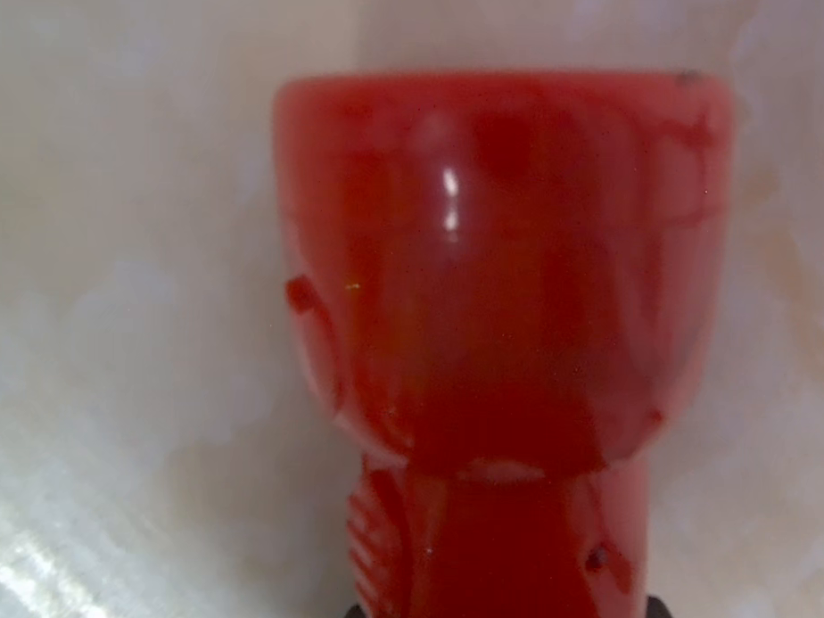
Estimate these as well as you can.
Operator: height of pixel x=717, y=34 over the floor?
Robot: Pixel x=717, y=34 is 0.0 inches above the floor.
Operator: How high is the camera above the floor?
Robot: The camera is 3.4 inches above the floor.
